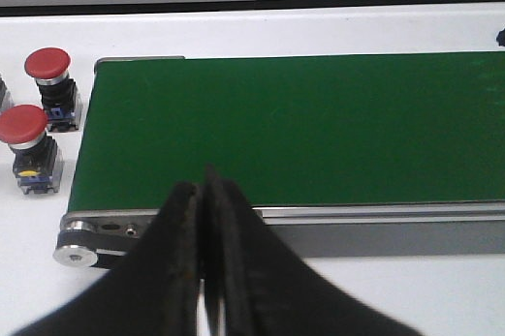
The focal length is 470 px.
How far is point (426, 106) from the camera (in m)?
0.371
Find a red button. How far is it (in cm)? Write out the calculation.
Pixel: (47, 63)
Edge pixels: (25, 63), (69, 63)
Span in the image = 69 - 25 = 44 px
True span ≈ 3.7 cm
Depth = focal length * true span / span in the image = 470 * 3.7 / 44 = 39.5 cm
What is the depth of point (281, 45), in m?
0.535
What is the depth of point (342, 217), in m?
0.317
